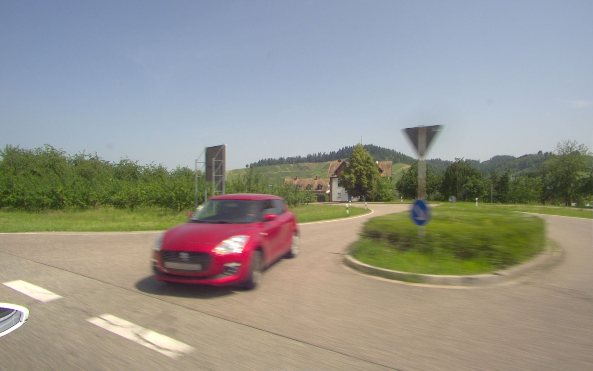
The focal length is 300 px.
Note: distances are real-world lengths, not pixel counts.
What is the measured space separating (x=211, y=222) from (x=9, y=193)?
3606 cm

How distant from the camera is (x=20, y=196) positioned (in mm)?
29338

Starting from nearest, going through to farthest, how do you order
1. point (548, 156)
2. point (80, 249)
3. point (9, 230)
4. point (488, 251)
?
point (488, 251)
point (80, 249)
point (9, 230)
point (548, 156)

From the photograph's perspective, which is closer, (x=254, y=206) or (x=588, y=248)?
(x=254, y=206)

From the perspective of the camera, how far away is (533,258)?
690 centimetres

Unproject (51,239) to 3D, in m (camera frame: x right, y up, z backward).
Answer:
(-8.08, -1.52, -9.98)

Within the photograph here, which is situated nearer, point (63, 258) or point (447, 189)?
point (63, 258)

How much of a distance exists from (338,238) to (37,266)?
7.94 metres

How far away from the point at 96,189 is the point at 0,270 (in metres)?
30.3

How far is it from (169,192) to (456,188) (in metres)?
54.3

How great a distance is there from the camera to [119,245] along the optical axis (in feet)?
29.4

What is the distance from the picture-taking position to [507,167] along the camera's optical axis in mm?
60627

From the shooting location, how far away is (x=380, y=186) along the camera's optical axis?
6787cm

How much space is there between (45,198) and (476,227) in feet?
107

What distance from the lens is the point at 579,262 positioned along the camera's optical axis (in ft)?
22.6

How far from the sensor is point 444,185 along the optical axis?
62007mm

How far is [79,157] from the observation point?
2314 inches

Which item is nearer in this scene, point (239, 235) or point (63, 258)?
point (239, 235)

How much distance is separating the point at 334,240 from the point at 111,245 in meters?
6.73

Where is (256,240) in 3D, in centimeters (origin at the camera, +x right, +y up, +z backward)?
(-64, -77, -486)

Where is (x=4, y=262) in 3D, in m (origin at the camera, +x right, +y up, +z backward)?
(-6.50, -1.51, -6.74)

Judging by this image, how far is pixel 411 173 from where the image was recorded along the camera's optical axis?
63.3m

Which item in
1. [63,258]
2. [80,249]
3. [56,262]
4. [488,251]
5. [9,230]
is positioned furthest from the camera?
[9,230]
